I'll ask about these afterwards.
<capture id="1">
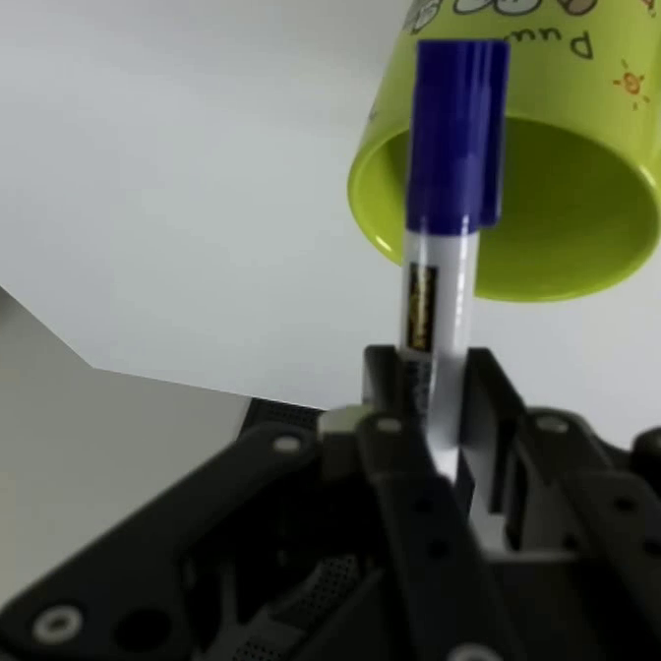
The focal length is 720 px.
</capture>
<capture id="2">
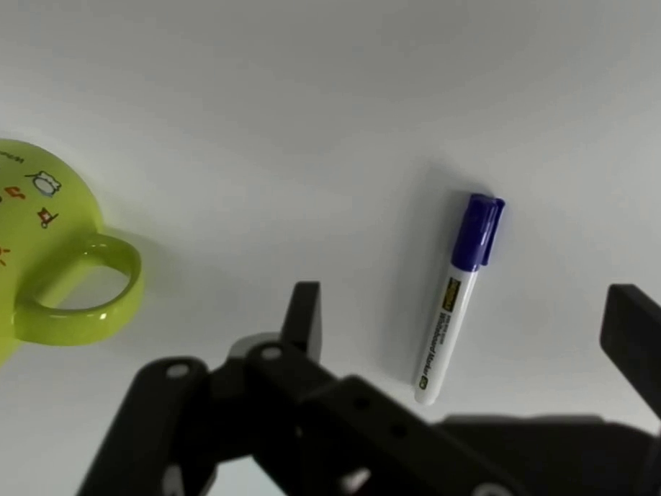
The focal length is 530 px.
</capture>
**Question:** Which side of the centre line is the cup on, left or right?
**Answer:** left

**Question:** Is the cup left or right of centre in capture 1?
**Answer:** right

